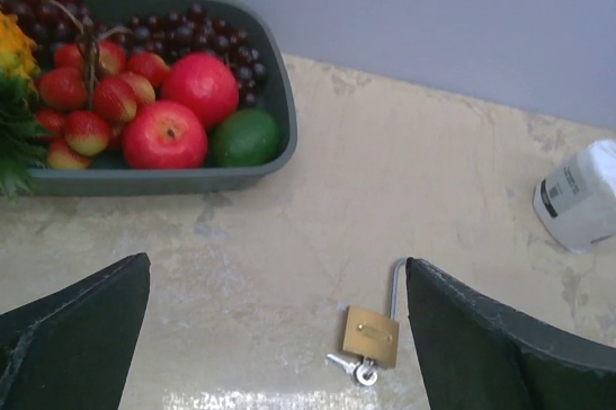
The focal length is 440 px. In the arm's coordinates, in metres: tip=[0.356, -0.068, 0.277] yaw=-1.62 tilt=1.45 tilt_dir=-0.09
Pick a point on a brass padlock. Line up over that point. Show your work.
Brass padlock: pixel (372, 332)
Going straight down, the gripper lands at: (189, 402)
Gap right in the image ≈ 0.164 m
Gap up in the image ≈ 0.068 m
Image right, in the arm's axes = (cos(yaw), sin(yaw)) = (cos(-1.62), sin(-1.62)) = (-0.049, -0.999)
Image up, in the arm's axes = (-sin(yaw), cos(yaw)) = (0.999, -0.049)
Move = gap right × image right + gap up × image up = 0.164 × (-0.049, -0.999) + 0.068 × (0.999, -0.049) = (0.060, -0.167) m
Target = tip + move = (0.356, -0.068) + (0.060, -0.167) = (0.416, -0.235) m
Length of the move = √(0.060² + (-0.167)²) = 0.177 m
Lined up already (within 0.02 m)? 0.177 ≥ 0.02, so no
